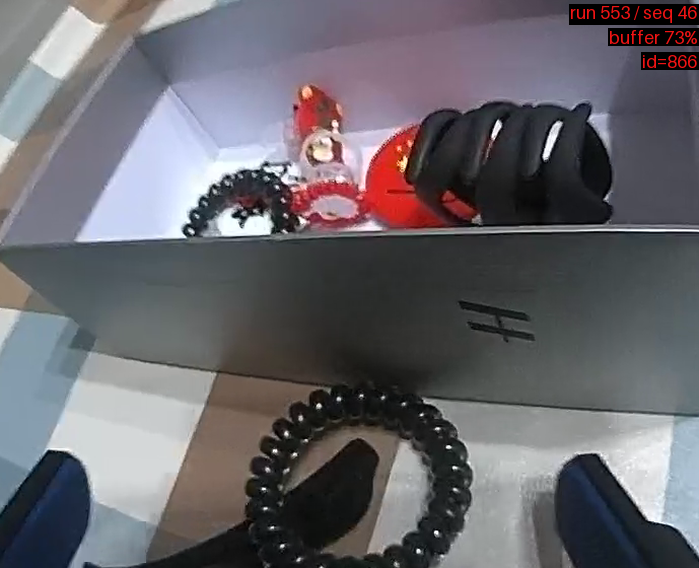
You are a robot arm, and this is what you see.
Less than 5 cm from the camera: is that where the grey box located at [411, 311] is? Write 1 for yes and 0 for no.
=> 0
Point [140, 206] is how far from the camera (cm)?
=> Its depth is about 21.0 cm.
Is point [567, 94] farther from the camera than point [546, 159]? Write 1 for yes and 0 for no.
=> 1
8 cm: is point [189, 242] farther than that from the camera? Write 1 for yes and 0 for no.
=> 1
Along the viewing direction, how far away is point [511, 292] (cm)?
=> Around 10.1 cm.
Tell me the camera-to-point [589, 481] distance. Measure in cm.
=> That's 9.9 cm.
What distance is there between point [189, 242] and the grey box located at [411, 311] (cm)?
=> It comes to 4.5 cm.
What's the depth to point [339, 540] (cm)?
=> I'd estimate 13.9 cm.
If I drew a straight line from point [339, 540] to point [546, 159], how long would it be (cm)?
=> That's roughly 9.7 cm.
